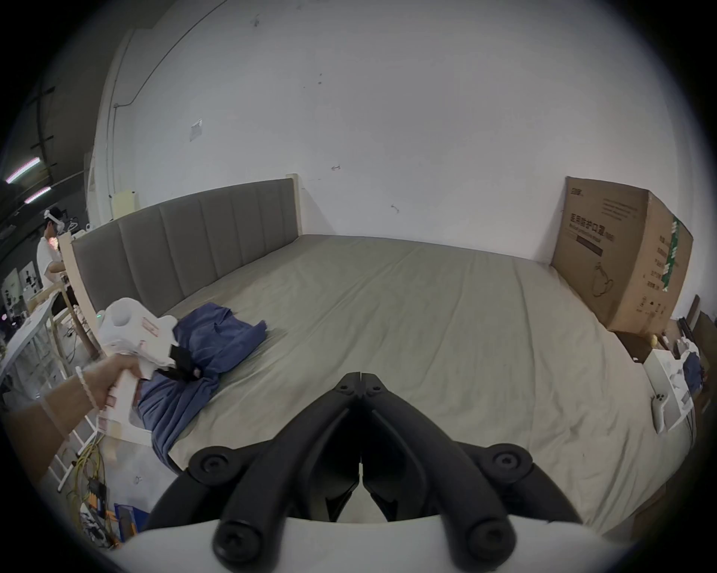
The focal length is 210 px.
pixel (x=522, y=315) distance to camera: 18.9 inches
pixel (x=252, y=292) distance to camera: 24.8 inches
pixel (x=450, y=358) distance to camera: 15.0 inches
